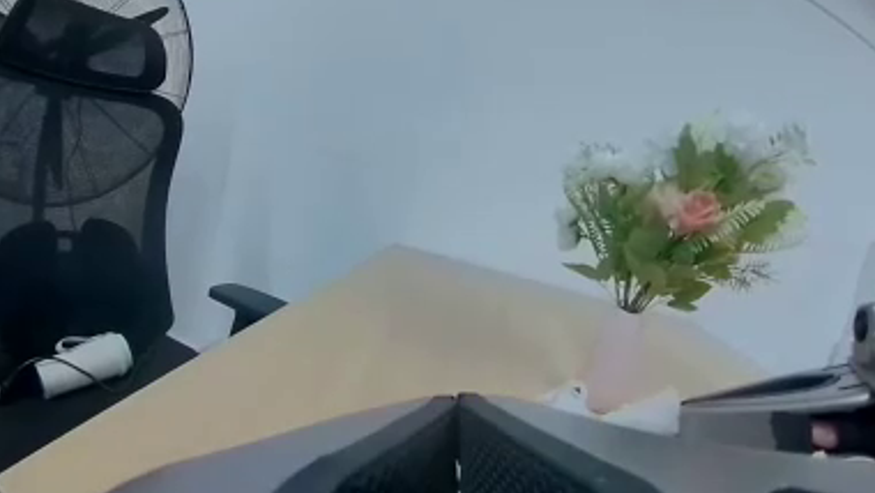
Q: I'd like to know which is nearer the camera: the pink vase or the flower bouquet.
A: flower bouquet
